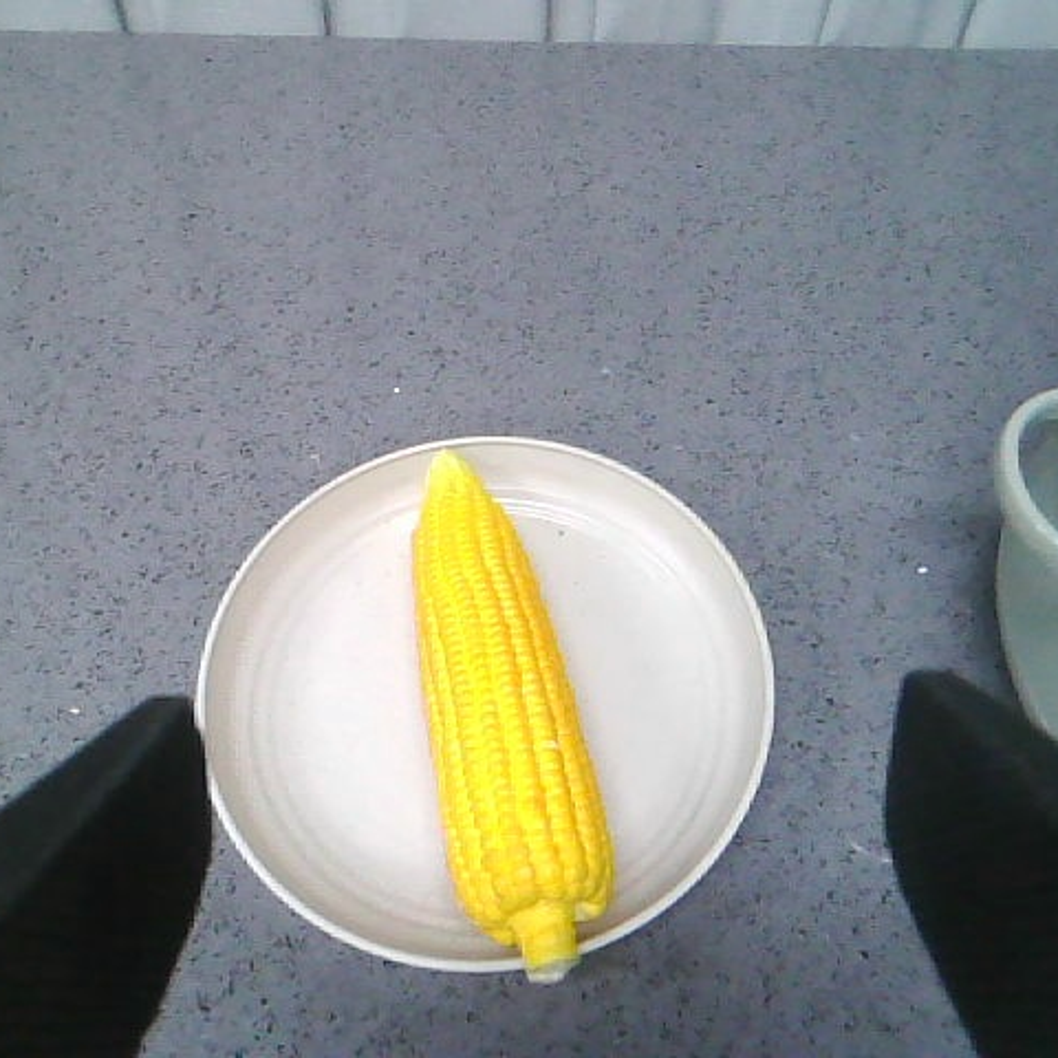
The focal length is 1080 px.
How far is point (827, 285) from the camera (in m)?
0.519
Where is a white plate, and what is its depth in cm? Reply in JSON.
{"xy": [309, 706], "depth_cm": 38.4}
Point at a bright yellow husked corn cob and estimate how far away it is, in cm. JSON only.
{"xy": [519, 794], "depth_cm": 32.6}
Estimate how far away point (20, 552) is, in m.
0.426
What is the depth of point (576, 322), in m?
0.504
